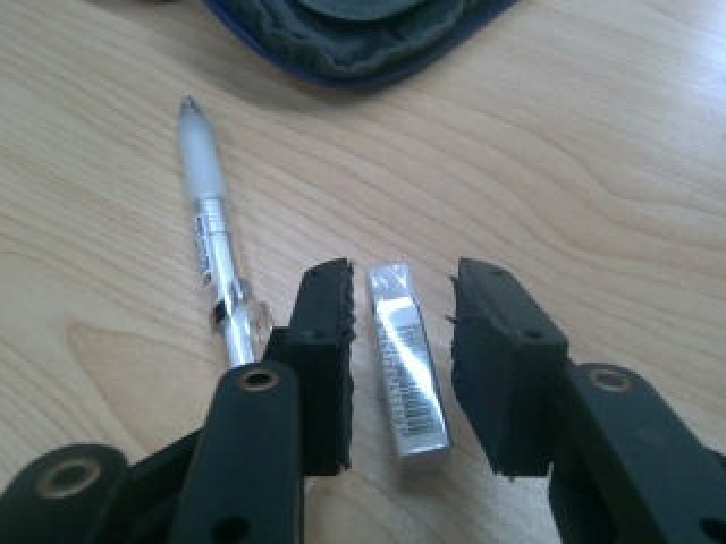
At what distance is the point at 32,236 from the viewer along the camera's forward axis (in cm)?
14.8

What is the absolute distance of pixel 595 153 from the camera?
0.519 feet

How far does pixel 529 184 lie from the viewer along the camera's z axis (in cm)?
15.2

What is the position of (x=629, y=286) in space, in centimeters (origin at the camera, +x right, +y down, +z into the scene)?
(7.1, 0.4, 13.0)

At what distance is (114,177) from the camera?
16.0 cm

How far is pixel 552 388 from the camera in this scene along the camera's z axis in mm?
70

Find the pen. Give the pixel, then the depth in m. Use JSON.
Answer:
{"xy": [216, 250], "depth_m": 0.130}

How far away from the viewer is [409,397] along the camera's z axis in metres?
0.100

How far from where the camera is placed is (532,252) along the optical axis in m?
0.138

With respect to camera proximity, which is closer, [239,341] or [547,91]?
[239,341]

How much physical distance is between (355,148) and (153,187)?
66mm

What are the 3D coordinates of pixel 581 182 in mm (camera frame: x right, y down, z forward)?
(67, -28, 151)

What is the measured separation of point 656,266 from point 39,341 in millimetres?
166

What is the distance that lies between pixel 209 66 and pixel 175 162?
0.052 metres

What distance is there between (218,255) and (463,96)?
0.345ft

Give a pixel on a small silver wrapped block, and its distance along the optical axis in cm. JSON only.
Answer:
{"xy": [407, 363], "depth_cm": 10.1}

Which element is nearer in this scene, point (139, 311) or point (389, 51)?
point (139, 311)

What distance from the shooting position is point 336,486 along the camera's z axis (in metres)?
0.105

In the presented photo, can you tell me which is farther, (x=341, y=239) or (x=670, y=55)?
(x=670, y=55)
